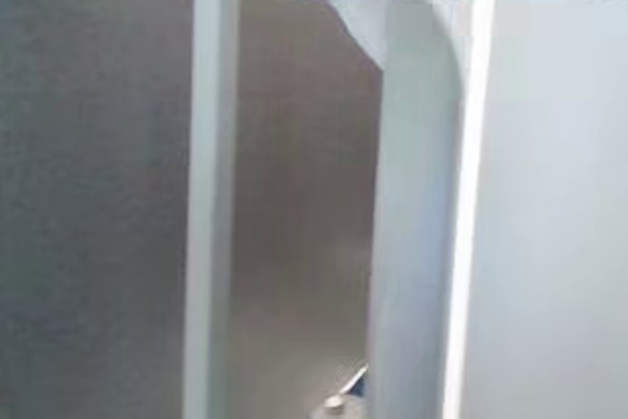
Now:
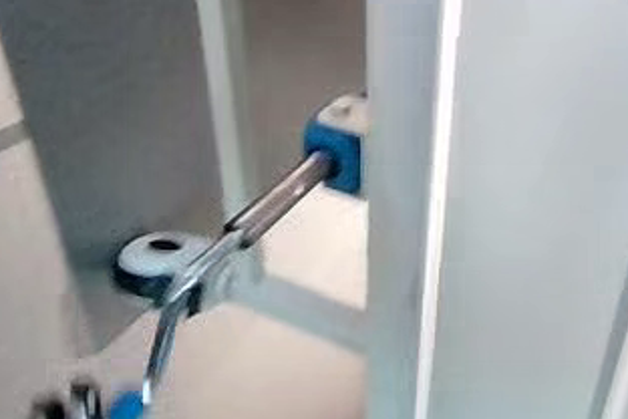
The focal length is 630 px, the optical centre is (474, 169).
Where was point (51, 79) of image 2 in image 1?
[20, 370]
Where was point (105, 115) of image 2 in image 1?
[66, 406]
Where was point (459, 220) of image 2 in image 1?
out of view
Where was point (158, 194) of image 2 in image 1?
out of view
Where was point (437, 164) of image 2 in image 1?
out of view
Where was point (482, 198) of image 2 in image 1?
out of view
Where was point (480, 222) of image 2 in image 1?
out of view
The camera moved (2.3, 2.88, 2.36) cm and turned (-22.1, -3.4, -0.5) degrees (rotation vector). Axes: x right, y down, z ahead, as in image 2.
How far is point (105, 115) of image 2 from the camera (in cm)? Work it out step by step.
In image 1: (66, 406)
Lens distortion: small
Without the rotation = (66, 406) rotated by (22.1, 3.4, 0.5) degrees = (139, 146)
Disparity in x = 139 - 105 = 34 px
Pixels from centre = 139 - 474 = -335 px
Depth = (focal length * move right - pixels from centre * move ahead) / disparity = (630 * 2.3 - (-335) * 2.36) / 34 = (1449 - (-790.6)) / 34 = 2239.6 / 34 = 65.9 cm
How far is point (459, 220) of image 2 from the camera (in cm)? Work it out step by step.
In image 1: out of view, so can't triangulate
Depth by eye ~ 36.0 cm
